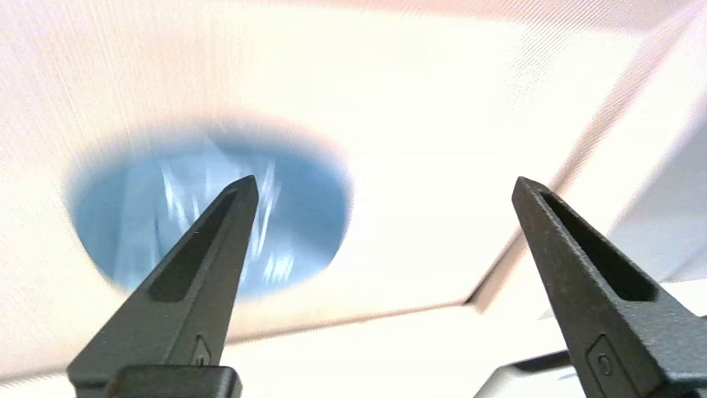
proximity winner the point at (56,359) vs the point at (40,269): point at (40,269)
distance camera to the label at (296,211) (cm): 14.9
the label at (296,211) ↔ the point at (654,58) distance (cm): 15.6
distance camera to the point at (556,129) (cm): 16.5
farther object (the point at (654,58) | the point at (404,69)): point at (654,58)
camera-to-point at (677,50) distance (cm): 15.1
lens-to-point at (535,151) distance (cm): 17.1
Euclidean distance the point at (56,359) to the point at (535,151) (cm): 23.7
